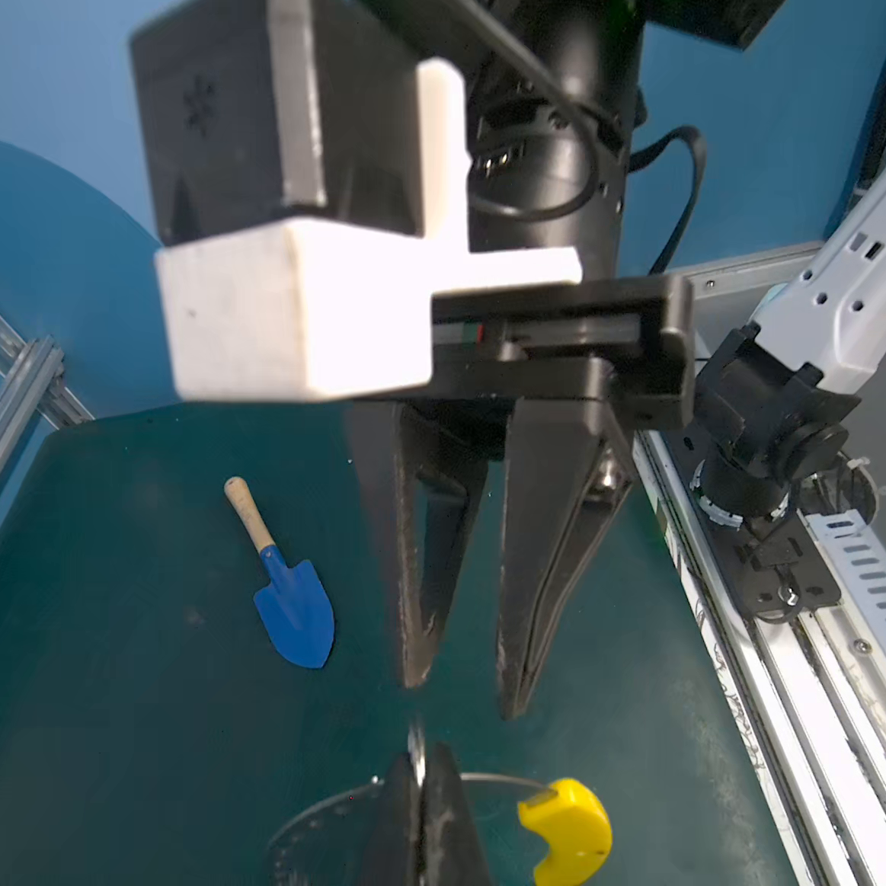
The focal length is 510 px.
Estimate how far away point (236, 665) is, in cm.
44.2
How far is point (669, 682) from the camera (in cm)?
37.4
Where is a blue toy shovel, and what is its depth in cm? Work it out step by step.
Pixel: (292, 602)
Edges: (235, 477), (320, 666)
Span in pixels = √((320 − 235)² + (666 − 477)²) = 207 px
Real span ≈ 19.8 cm
Distance from the camera = focal length × real span ÷ span in pixels = 510 × 19.8 ÷ 207 = 48.8 cm
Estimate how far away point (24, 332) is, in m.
0.628
